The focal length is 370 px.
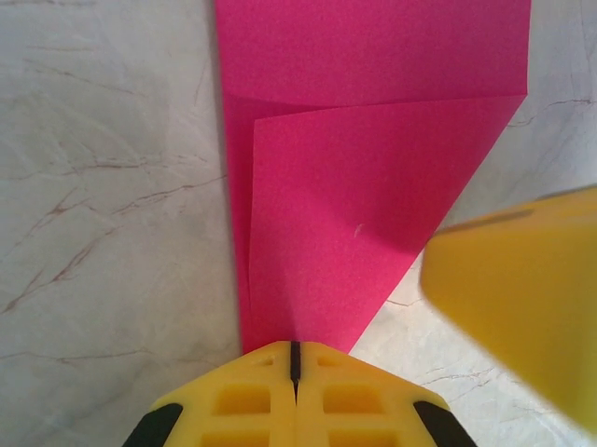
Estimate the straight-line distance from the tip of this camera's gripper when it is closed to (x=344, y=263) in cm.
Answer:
2.8

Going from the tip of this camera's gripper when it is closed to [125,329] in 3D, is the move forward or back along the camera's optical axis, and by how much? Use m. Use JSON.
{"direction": "back", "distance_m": 0.020}

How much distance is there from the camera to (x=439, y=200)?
0.343ft

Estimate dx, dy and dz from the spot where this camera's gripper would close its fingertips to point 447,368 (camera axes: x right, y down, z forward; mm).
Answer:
(54, 16, 38)

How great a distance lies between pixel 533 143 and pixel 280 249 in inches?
3.96

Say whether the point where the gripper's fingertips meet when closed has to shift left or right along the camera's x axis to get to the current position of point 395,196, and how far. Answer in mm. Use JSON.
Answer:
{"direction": "right", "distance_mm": 26}

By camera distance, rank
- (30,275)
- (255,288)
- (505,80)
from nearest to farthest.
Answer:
(30,275) < (255,288) < (505,80)

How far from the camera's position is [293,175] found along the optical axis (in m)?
0.082

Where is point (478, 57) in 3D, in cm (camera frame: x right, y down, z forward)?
(5.2, -4.7, 10.1)

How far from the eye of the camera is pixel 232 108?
0.239 ft

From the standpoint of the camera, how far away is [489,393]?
149mm

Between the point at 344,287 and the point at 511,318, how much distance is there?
40 mm

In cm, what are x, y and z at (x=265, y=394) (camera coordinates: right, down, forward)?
(-0.5, 3.2, 6.9)

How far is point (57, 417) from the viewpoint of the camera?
0.071m

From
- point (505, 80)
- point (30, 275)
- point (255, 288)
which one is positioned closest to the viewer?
point (30, 275)

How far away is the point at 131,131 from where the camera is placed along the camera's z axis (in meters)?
0.066

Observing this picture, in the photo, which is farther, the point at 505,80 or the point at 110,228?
the point at 505,80

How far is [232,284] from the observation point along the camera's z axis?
0.082 metres

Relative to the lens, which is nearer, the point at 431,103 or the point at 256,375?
the point at 256,375

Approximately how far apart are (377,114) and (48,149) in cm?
6.8

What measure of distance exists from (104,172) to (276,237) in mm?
37

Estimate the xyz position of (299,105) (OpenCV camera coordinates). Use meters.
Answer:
(0.001, -0.026, 0.079)

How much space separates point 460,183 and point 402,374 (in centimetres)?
6.4

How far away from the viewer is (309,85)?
3.11 inches

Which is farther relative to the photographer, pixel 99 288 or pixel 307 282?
pixel 307 282

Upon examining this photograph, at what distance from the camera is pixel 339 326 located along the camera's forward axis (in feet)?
0.320

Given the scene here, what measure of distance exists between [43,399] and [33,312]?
0.018m
